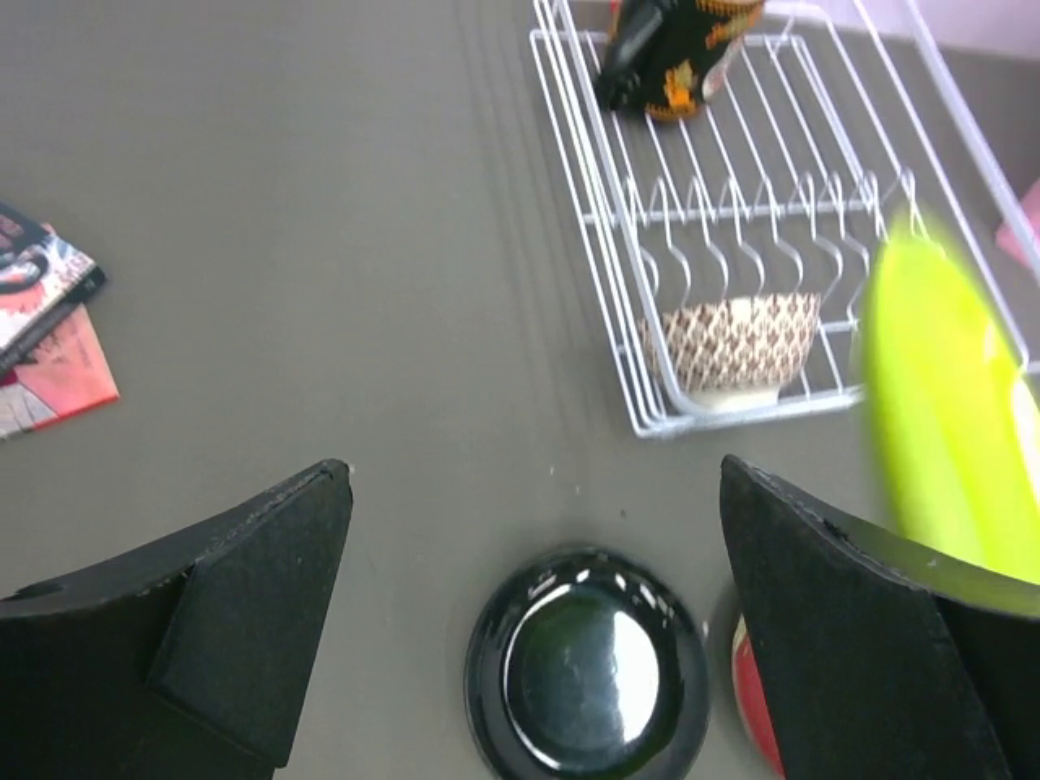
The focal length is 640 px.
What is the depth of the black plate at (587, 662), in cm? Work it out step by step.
Actual size ≈ 14.6 cm
Opposite edges: (467, 663), (706, 663)
Apparent size = 706 - 467 = 239 px
Distance from the camera = focal length * actual size / apparent size = 640 * 14.6 / 239 = 39.1 cm
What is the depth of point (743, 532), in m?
0.13
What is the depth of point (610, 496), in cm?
42.8
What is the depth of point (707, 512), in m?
0.44
